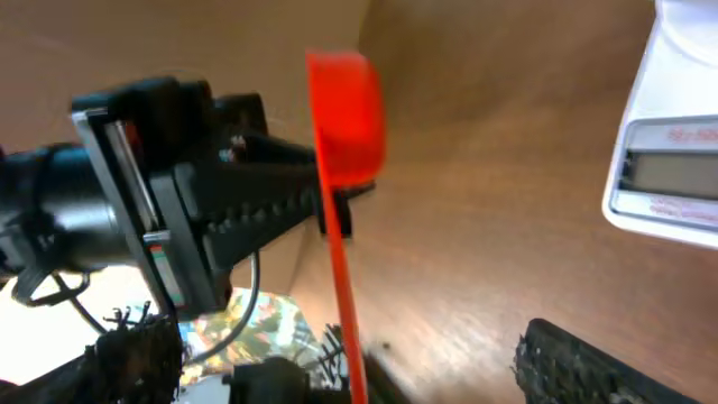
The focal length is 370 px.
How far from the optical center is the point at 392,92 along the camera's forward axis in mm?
627

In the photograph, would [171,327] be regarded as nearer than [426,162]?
Yes

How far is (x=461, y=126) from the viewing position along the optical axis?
16.17 inches

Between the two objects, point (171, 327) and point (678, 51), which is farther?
point (678, 51)

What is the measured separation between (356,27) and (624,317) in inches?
34.24

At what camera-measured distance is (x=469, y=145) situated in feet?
1.276

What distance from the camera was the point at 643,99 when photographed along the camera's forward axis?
211mm

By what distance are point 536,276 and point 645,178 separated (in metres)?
0.101

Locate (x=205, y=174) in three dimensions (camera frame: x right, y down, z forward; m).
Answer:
(-0.055, -0.010, 0.133)

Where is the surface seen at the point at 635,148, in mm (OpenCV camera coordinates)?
(163, -31, 211)

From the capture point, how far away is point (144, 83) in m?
0.147

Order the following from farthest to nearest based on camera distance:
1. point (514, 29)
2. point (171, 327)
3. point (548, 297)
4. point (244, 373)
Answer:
point (514, 29), point (244, 373), point (548, 297), point (171, 327)

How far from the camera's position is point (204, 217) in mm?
139

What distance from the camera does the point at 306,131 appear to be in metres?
0.891

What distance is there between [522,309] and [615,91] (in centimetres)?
17.0

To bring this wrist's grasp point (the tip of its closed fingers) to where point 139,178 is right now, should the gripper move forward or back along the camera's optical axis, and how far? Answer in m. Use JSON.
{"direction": "forward", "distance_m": 0.037}

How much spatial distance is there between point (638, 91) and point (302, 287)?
71.1 cm

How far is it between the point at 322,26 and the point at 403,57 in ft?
1.156

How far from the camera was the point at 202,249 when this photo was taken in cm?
14.5

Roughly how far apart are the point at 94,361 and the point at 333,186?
98 mm

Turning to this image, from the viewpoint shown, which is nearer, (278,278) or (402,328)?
(402,328)

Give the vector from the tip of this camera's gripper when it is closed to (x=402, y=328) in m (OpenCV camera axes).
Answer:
(0.053, 0.110, 0.322)

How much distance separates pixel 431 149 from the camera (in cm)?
46.0

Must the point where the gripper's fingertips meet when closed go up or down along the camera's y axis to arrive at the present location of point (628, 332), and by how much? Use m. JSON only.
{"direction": "down", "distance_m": 0.041}

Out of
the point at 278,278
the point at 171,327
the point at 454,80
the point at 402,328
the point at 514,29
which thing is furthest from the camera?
the point at 278,278

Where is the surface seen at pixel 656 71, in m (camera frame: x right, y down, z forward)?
(0.173, -0.075, 0.207)

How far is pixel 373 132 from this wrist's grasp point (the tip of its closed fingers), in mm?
78
